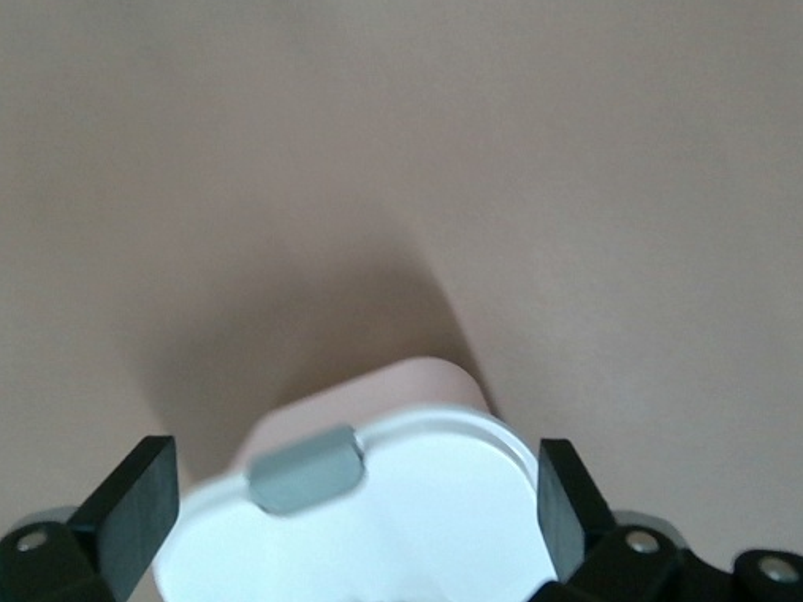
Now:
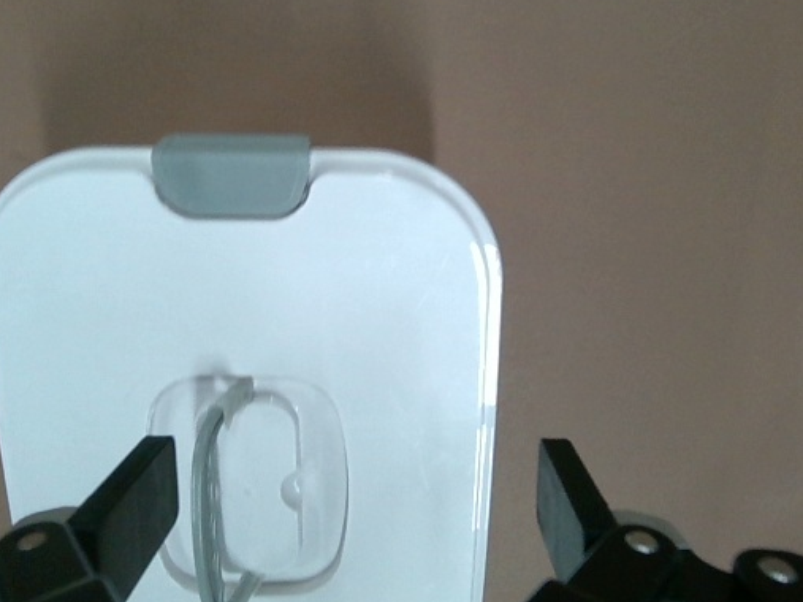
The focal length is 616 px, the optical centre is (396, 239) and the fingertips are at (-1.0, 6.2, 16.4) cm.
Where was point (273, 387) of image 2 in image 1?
out of view
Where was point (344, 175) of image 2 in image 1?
[389, 445]
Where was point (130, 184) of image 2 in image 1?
[242, 510]
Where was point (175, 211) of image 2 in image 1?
[278, 515]
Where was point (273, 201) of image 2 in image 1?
[343, 481]
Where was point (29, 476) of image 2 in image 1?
out of view
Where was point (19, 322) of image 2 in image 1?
out of view
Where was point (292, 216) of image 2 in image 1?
[360, 485]
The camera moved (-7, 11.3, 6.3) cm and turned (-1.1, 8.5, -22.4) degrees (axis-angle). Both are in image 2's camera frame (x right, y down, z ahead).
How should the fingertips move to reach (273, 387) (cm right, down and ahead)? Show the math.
Match in image 1: out of view, so can't triangulate
Depth ≈ 29.0 cm
Right of the camera = (x - centre x) * depth / focal length = (273 - 396) * 29.0 / 616 = -5.8 cm
Down from the camera = (y - centre y) * depth / focal length = (387 - 239) * 29.0 / 616 = 7.0 cm
From the fingertips = (right, down, depth) - fingertips = (-5.8, 7.0, 29.0) - (-1.0, 6.2, 16.4) = (-4.8, 0.8, 12.6) cm
Would the fingertips close on that exact spot? no
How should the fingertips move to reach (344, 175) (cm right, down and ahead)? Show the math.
Match in image 1: (389, 445)
Lens distortion: small
With the camera's turn undone = (389, 445) rotated by (1.1, -8.5, 22.4) degrees = (222, 400)
Shift in y = 400 - 175 = 225 px
Pixels from centre = 400 - 239 = 161 px
Depth = (focal length * move down - pixels from centre * move ahead) / shift = (616 * 11.3 - 161 * 6.3) / 225 = (6960.8 - 1014.3) / 225 = 5946.5 / 225 = 26.4 cm
Right of the camera = (x - centre x) * depth / focal length = (344 - 396) * 26.4 / 616 = -2.2 cm
Down from the camera = (y - centre y) * depth / focal length = (175 - 239) * 26.4 / 616 = -2.7 cm
From the fingertips = (right, down, depth) - fingertips = (-2.2, -2.7, 26.4) - (-1.0, 6.2, 16.4) = (-1.2, -8.9, 10.0) cm
Would the fingertips close on that exact spot? no
